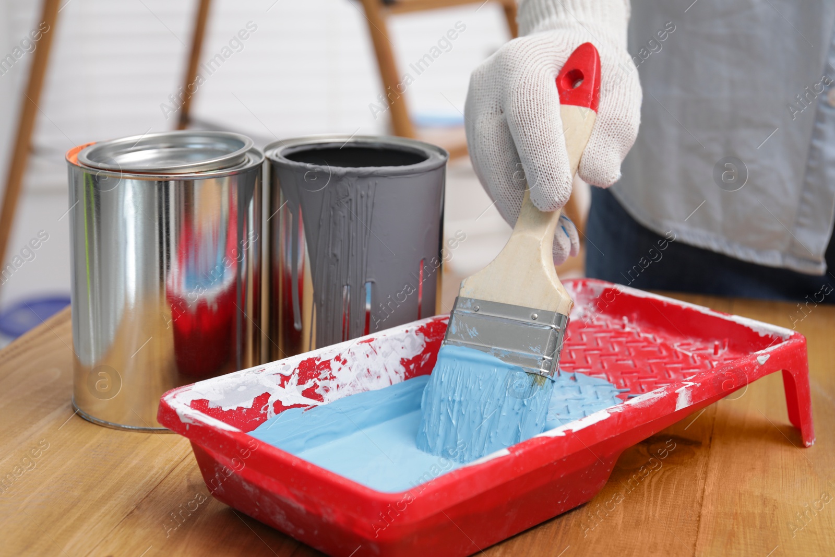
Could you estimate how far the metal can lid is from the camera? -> 595 mm
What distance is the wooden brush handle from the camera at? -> 577 mm
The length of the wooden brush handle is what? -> 132 mm
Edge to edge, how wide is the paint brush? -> 53 mm
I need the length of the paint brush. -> 204 mm
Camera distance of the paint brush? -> 553 mm
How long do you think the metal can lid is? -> 87 mm
